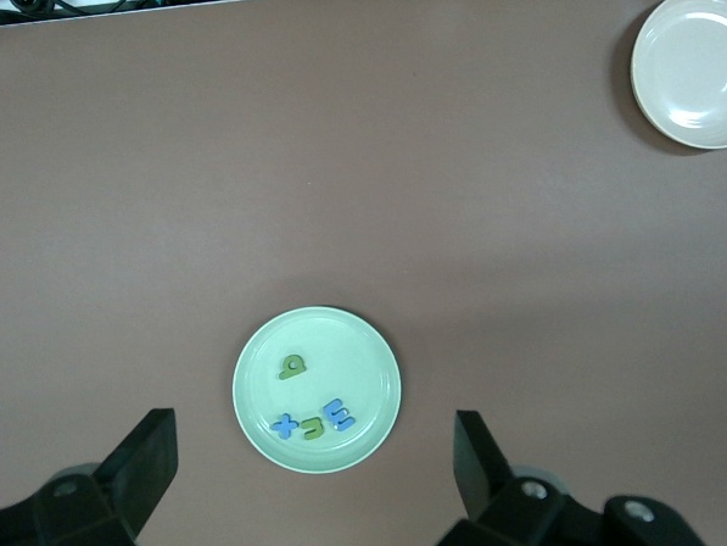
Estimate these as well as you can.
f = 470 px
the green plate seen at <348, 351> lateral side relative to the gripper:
right
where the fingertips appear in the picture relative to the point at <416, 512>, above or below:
above
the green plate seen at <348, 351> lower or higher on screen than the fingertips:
higher
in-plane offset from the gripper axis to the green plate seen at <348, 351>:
1.4 cm to the right, 8.9 cm down
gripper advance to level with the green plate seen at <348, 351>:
41.3 cm
